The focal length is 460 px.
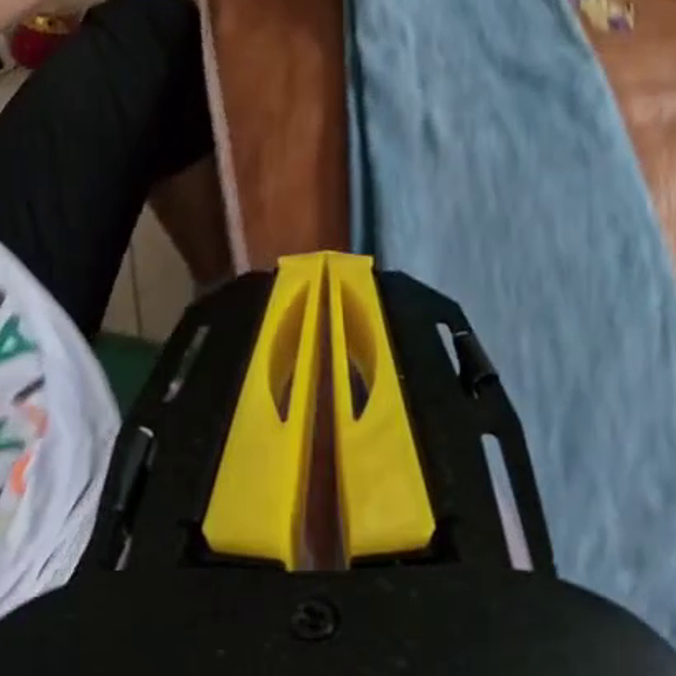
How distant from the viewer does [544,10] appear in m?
0.531

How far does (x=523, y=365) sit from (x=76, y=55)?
0.750 m

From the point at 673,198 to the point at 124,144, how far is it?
0.789m

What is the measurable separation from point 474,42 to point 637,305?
39.9cm

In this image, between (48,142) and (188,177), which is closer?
(48,142)

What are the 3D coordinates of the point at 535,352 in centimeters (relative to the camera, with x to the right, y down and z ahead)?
(20.8, 1.8, 47.0)

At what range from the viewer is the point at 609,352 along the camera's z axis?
0.475 metres

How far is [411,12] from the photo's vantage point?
1.706 feet

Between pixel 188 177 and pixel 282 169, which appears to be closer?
pixel 282 169

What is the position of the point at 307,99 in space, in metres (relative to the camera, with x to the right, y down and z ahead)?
(-0.041, -0.304, 0.547)

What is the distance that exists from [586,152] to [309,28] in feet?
1.371

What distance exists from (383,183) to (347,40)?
230 mm

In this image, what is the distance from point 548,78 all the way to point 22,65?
6.346ft

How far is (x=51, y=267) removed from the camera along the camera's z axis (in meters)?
0.562

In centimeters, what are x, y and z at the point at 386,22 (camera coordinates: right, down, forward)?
(6.2, -40.6, 51.3)

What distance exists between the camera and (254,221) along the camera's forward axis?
0.531 m

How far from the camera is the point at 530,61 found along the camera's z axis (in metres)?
0.515

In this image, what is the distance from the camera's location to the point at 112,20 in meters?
0.570

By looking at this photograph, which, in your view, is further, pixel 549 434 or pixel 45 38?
pixel 45 38

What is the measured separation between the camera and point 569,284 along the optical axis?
1.589 feet

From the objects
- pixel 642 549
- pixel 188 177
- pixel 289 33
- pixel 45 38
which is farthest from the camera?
pixel 45 38

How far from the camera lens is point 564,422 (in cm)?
45.8

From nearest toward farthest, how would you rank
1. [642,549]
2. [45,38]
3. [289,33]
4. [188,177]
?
[642,549] < [289,33] < [188,177] < [45,38]
